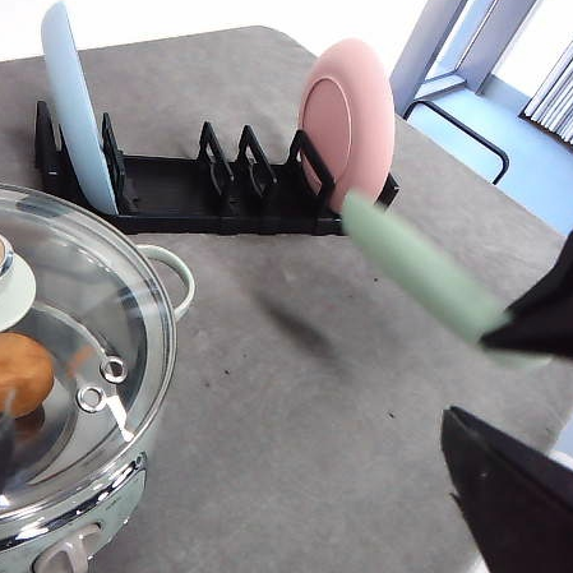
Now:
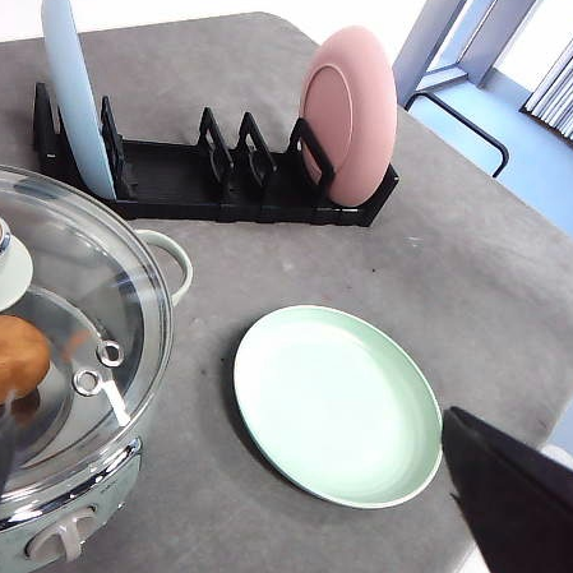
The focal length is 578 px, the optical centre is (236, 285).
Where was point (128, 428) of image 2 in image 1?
[133, 443]
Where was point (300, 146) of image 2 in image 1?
[300, 157]
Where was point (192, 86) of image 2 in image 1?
[191, 100]
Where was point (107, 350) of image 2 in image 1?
[111, 366]
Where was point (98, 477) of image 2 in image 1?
[104, 493]
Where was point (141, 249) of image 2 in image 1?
[142, 264]
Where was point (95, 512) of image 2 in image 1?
[101, 528]
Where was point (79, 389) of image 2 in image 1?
[83, 406]
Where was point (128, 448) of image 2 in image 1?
[133, 463]
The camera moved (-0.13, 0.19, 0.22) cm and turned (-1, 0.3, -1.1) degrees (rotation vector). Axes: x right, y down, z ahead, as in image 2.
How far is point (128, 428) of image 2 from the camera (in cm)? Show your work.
Same point in image 1: (133, 443)
Lens distortion: small
With the camera's turn undone = (133, 443) rotated by (1, -0.3, 1.1) degrees = (127, 430)
Parallax in y = 430 - 428 = 2 px, too small to triangulate
Depth by eye ≈ 31.9 cm
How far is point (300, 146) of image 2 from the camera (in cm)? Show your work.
Same point in image 1: (300, 157)
Lens distortion: small
With the camera's turn undone = (300, 157) rotated by (1, -0.3, 1.1) degrees = (300, 148)
Parallax in y = 148 - 146 = 2 px, too small to triangulate
Depth by eye ≈ 75.3 cm
